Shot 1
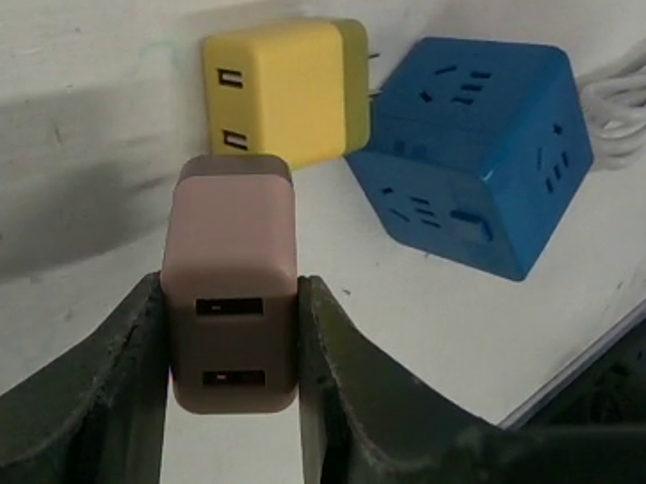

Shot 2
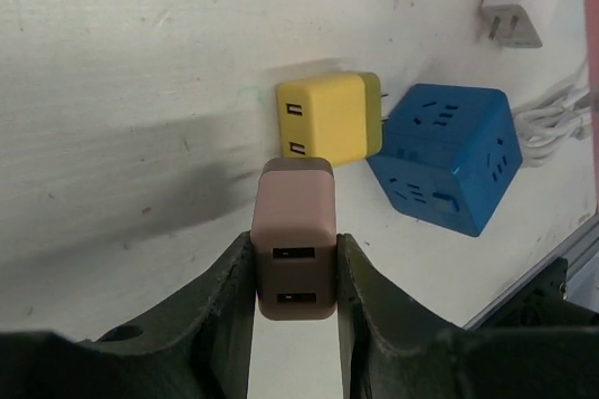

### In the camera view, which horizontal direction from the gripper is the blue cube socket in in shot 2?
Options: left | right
right

